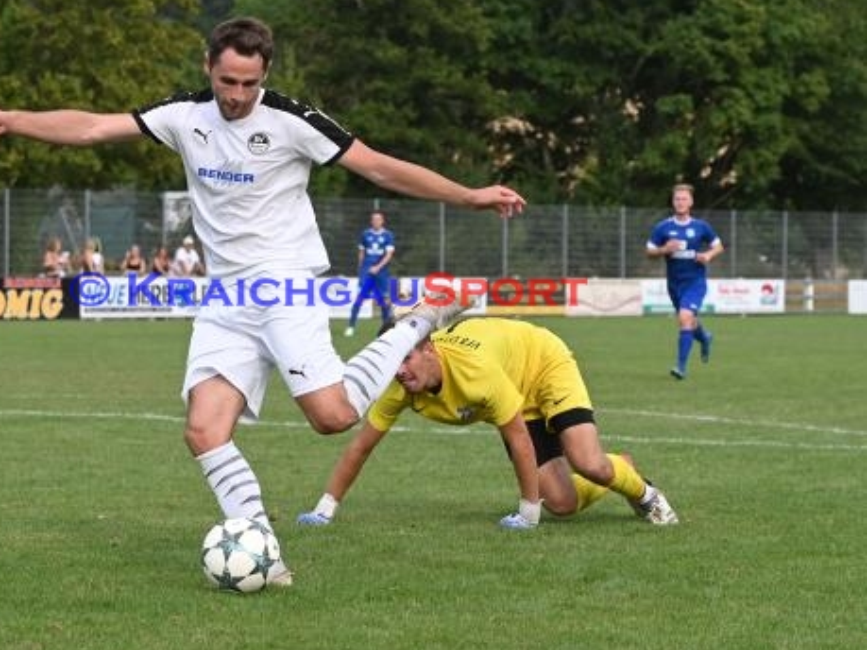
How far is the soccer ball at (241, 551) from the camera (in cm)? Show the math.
Edge pixels: (200, 555), (280, 555)
Real size ≈ 29.5 cm
Size in the image = 280 - 200 = 80 px
Focal length ≈ 1910 px
Depth = focal length * real size / size in the image = 1910 * 29.5 / 80 = 704.3 cm
